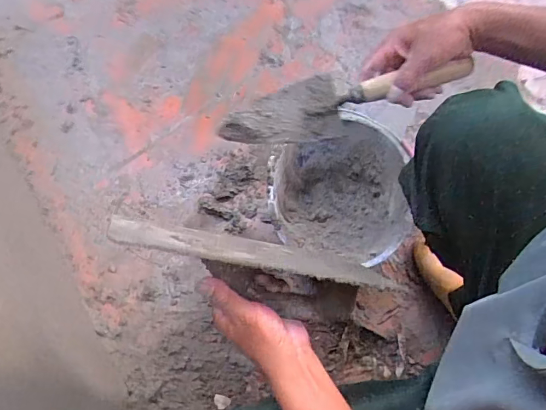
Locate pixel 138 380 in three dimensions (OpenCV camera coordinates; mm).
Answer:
(-225, 293, 737)

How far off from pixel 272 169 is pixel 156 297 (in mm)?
323

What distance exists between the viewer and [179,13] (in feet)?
3.793

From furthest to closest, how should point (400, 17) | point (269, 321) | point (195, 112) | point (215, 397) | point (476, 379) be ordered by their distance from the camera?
1. point (400, 17)
2. point (195, 112)
3. point (215, 397)
4. point (269, 321)
5. point (476, 379)

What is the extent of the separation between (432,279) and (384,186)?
0.184 m

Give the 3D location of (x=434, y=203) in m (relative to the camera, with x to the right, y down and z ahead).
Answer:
(0.179, -0.002, 0.487)

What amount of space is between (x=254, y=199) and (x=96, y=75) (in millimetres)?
518

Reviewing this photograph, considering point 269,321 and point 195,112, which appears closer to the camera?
point 269,321

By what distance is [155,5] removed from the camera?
116.0 centimetres

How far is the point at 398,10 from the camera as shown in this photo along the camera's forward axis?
111.7cm

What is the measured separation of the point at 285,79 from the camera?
103.9 cm

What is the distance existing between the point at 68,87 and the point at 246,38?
17.52 inches

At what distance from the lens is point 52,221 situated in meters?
0.863

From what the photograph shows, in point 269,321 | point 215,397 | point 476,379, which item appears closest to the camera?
point 476,379

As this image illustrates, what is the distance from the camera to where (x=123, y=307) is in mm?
792

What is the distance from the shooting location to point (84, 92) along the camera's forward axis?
1.032 m

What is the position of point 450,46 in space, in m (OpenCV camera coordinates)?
(0.198, -0.176, 0.489)

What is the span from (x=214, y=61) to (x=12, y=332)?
799 mm

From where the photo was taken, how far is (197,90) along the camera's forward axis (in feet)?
3.406

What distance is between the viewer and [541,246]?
0.375 m

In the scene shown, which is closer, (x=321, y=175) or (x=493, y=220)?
(x=493, y=220)

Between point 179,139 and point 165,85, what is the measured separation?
0.172m

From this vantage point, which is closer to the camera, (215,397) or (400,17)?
(215,397)
